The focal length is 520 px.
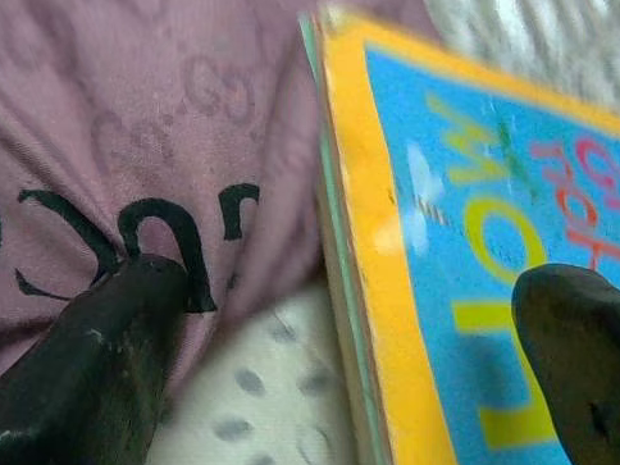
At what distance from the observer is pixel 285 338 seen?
12.6cm

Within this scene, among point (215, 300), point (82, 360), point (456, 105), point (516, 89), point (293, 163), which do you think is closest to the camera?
point (82, 360)

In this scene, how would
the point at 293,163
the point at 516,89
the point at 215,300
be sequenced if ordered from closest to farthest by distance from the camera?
1. the point at 215,300
2. the point at 293,163
3. the point at 516,89

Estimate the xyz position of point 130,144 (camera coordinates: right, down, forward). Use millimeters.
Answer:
(-35, -17, 101)

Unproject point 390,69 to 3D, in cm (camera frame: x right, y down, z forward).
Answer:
(2.4, -4.8, 15.5)

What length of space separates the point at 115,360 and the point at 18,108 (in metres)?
0.06

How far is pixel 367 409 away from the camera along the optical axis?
0.347ft

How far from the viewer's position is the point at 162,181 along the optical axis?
0.333ft

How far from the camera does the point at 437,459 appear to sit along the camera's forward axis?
101 mm

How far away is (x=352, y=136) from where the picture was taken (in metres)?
0.13

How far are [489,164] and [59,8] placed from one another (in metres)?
0.12

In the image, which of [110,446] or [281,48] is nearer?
[110,446]

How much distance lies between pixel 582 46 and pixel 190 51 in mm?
231

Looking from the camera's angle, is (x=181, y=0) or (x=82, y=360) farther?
(x=181, y=0)

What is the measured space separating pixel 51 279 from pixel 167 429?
39 millimetres

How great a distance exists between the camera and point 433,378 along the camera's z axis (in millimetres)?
110

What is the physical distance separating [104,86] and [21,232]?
33mm

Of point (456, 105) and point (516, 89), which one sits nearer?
point (456, 105)

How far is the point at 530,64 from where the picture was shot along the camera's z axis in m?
0.24

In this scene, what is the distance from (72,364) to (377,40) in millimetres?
131

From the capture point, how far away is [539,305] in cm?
8.9

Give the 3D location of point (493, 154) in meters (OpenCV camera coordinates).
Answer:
(0.057, -0.024, 0.161)

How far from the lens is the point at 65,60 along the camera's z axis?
10.5cm
